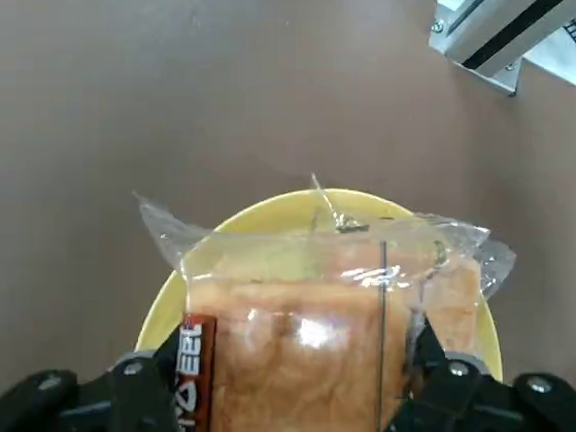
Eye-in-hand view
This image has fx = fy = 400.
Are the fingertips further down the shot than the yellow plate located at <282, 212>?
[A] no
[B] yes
B
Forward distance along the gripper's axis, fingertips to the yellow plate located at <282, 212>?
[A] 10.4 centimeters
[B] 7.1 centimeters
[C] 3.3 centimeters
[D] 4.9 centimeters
D
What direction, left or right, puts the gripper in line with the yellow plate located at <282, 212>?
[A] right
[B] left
B
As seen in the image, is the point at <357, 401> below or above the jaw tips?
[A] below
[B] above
A
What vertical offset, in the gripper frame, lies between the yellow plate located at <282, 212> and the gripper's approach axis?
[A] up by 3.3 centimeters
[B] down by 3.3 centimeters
A
